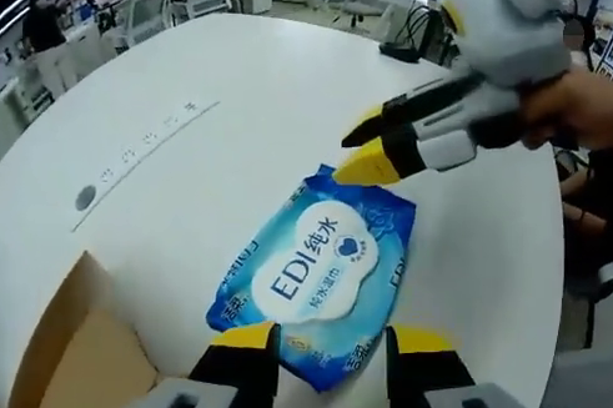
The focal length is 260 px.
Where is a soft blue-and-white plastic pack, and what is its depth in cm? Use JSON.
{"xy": [317, 272], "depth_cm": 18.5}
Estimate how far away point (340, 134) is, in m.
0.339
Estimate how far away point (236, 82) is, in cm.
39.8
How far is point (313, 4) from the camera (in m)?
3.119
